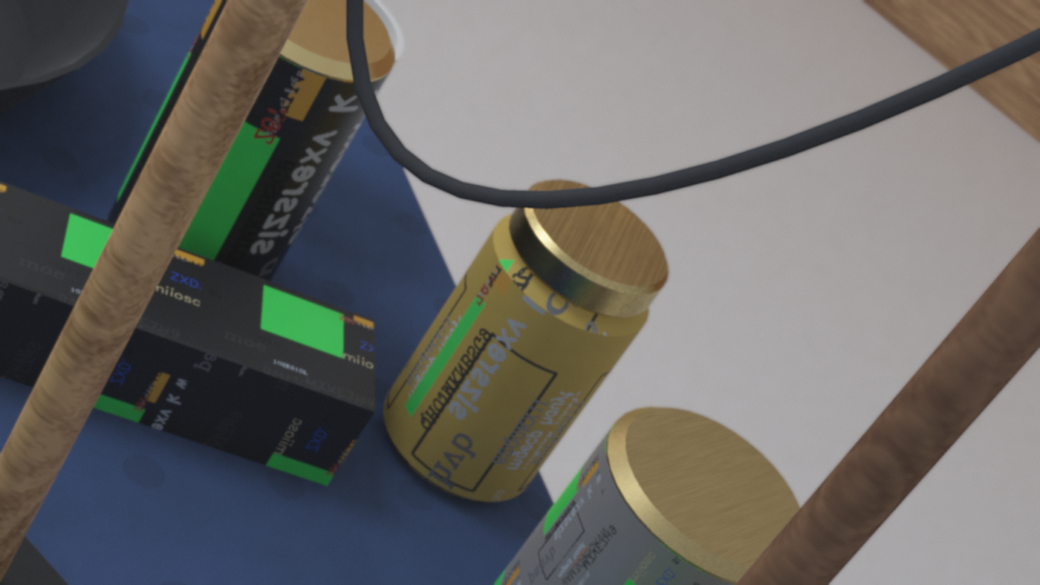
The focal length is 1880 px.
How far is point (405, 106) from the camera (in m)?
2.205
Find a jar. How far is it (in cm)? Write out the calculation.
Location: (524, 344)
Edges: (451, 295), (597, 389)
Span in the image = sqrt((597 - 451)**2 + (389 - 295)**2) = 174 px
True span ~ 6.2 cm
Depth = focal length * true span / span in the image = 1880 * 6.2 / 174 = 67.0 cm
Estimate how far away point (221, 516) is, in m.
0.633
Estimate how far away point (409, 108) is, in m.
2.207
